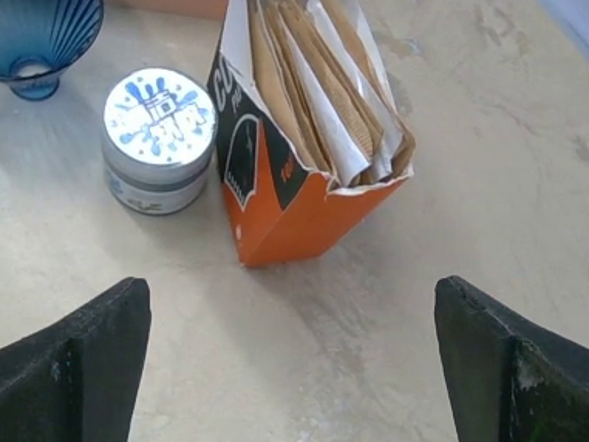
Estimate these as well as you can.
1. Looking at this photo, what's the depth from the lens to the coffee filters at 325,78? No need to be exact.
0.30m
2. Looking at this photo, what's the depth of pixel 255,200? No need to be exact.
0.34m
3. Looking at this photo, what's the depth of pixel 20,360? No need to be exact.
0.09m
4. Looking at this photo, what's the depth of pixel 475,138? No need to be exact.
0.47m
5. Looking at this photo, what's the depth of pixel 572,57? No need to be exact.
0.52m
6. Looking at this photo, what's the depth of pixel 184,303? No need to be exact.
0.37m
